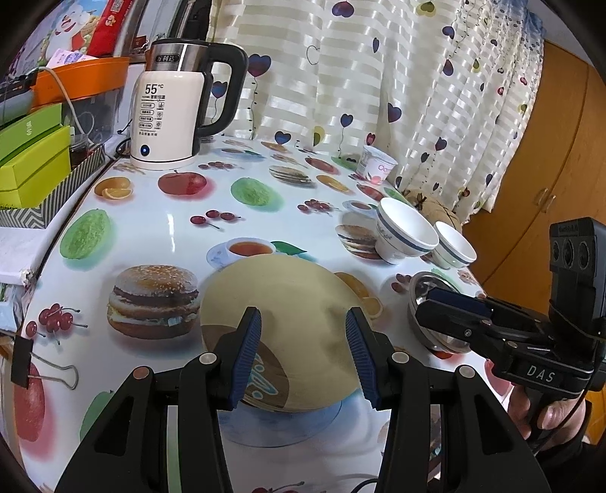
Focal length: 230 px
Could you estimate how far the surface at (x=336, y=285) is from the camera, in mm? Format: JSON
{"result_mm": 233}
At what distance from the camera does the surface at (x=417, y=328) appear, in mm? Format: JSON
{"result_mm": 254}
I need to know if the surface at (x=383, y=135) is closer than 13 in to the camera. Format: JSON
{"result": false}
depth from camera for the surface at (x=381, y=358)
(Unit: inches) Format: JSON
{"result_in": 3.1}
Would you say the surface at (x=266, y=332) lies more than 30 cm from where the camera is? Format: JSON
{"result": false}
